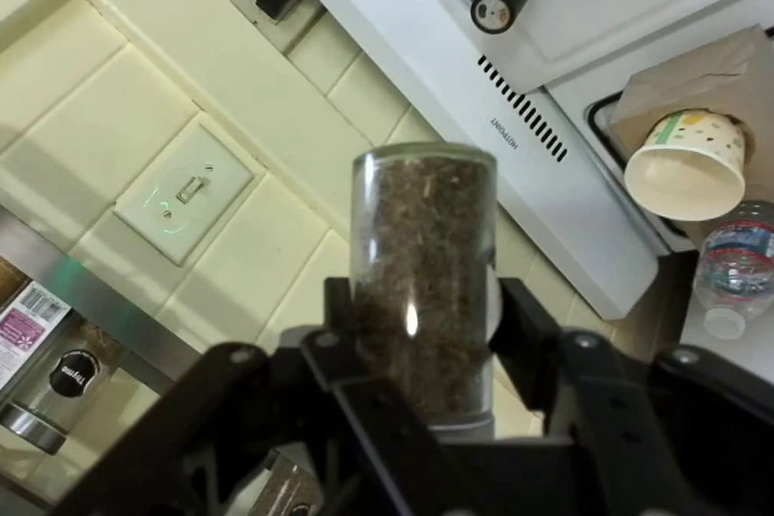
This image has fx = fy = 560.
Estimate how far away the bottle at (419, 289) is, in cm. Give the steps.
Real size ≈ 4.0 cm
Endpoints: (350, 289), (497, 289)
Size in the image = 497 − 350 = 147 px
Depth = focal length × real size / size in the image = 560 × 4.0 / 147 = 15.2 cm
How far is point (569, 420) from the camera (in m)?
0.10
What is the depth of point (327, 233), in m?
0.56
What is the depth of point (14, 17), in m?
0.44
